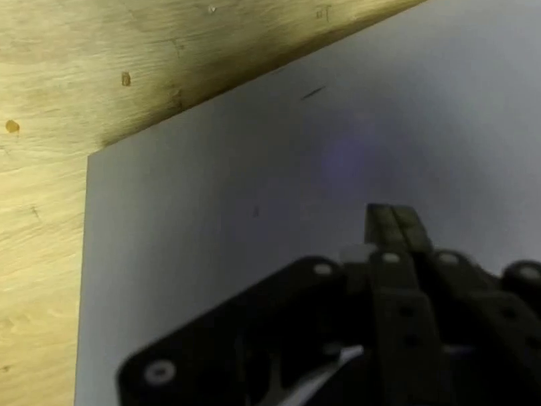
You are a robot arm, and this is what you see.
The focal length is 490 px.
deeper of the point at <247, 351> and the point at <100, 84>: point at <100, 84>
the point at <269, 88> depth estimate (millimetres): 405
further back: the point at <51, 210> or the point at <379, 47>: point at <51, 210>
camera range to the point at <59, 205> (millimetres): 490
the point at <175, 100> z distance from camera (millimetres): 457
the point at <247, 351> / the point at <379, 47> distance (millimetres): 349
